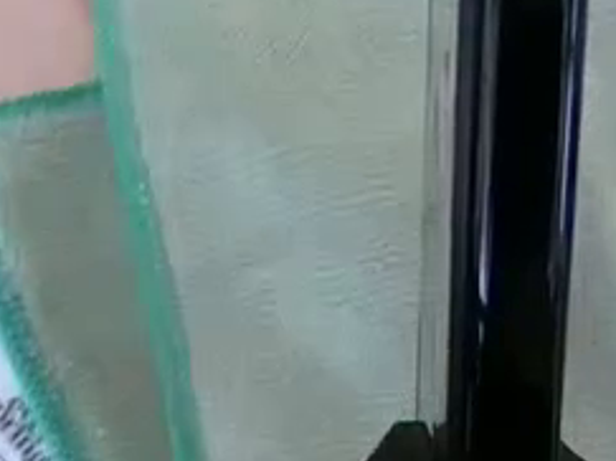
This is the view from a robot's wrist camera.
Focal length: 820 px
please estimate depth for the point at [95, 449]
Reply in plain English.
The camera is separated from the point at [95, 449] by 16.2 cm.
Which is nearest the camera out of the point at [168, 16] and the point at [546, 287]? Reply in plain English.
Looking at the point at [168, 16] and the point at [546, 287], the camera sits closer to the point at [546, 287].
Between the point at [46, 312] and the point at [556, 325], which is further from where the shot was taken? Reply in plain English.
Measured from the camera, the farther of the point at [556, 325] and the point at [46, 312] is the point at [46, 312].
Where along the depth axis is the point at [150, 241], counting from the camera? Reply in plain English.
The distance between the lens and the point at [150, 241] is 17.2 cm.
How far back from the lens is the point at [242, 138]? Reply in plain English.
The distance from the camera to the point at [242, 138] comes out to 17.6 cm.
Estimate, in the real 3D scene, the distance from the point at [242, 138] to the point at [95, 449]. Reply in plain English.
The distance of the point at [242, 138] from the point at [95, 449] is about 7.0 cm.
What is the Euclidean distance between the point at [168, 16] and the point at [46, 312]? Reply in plain English.
The distance separating the point at [168, 16] and the point at [46, 312] is roughly 6.9 cm.
